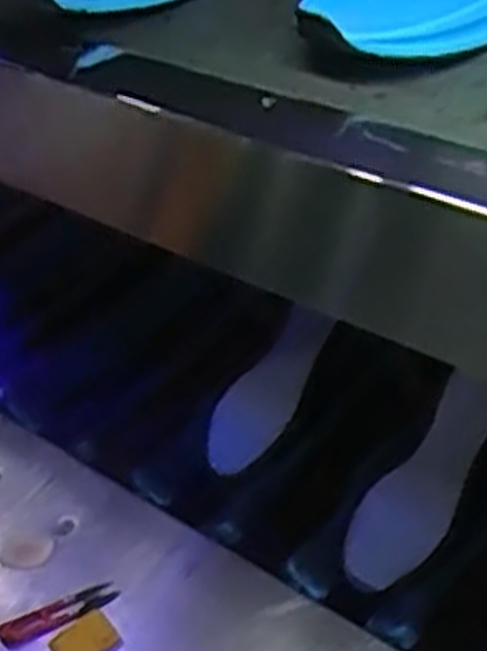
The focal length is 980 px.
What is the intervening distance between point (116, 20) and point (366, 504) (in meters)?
0.465

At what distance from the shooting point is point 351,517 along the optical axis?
87.7 centimetres

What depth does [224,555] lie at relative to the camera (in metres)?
0.842

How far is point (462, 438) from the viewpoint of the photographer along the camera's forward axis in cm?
86.4

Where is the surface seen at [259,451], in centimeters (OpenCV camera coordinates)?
(1.6, 12.7, 98.1)

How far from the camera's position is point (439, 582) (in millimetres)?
827

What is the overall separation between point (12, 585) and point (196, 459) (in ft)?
0.746

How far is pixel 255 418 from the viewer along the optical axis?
3.228 feet

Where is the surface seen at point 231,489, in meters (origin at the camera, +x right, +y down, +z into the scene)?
(-0.013, 0.164, 0.968)

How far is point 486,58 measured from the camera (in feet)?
1.732

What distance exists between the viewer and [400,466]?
87.7 cm

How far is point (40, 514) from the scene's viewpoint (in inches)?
36.05

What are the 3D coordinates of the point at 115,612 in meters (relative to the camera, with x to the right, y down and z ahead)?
(-0.109, 0.241, 0.808)

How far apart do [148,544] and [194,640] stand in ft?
0.366

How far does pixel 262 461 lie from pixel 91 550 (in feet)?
0.642

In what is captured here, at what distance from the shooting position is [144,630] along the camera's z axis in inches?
31.38
